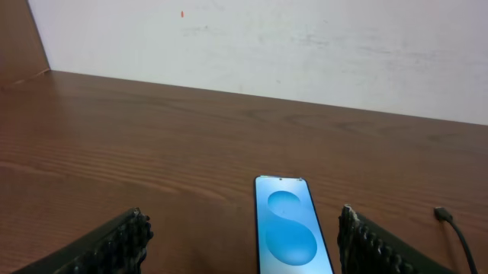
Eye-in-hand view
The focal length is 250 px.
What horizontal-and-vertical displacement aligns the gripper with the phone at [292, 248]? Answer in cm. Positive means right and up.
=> 5.0, -14.8
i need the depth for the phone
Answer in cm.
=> 26.1
